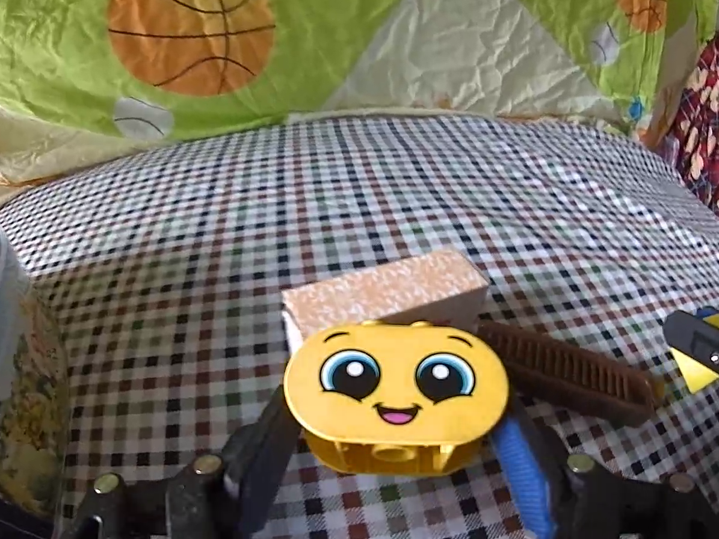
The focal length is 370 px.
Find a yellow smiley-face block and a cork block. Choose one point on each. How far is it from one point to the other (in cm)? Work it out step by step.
Yellow smiley-face block: pixel (396, 380), depth ≈ 9.8 cm
Cork block: pixel (387, 290), depth ≈ 13.2 cm
Gap in the image plane ≈ 2.5 cm
Depth gap = 13.2 − 9.8 = 3.4 cm
Straight-line distance = √(gap in the image plane² + depth gap²) = √(2.5² + 3.4²) = 4.2 cm
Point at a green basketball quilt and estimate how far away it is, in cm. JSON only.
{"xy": [284, 7], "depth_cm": 23.6}
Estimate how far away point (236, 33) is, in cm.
23.8
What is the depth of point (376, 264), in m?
0.204
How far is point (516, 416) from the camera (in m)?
0.093
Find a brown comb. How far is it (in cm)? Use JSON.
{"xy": [573, 374], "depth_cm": 14.3}
